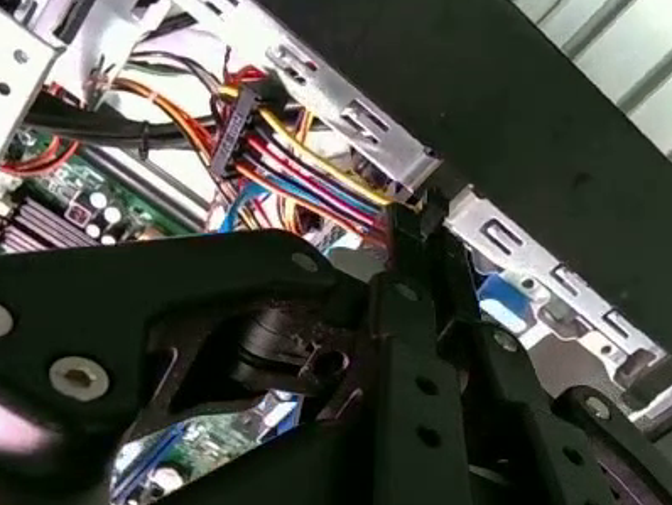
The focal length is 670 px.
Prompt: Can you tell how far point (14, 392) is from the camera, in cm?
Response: Its depth is about 6.6 cm.

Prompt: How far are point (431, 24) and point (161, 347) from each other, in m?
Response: My estimate is 0.095 m.

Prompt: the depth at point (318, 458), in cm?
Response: It's roughly 8.1 cm from the lens.

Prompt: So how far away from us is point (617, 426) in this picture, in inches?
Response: About 4.5 in.

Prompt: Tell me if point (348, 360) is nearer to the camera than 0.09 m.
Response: No

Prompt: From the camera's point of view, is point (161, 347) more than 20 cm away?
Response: No

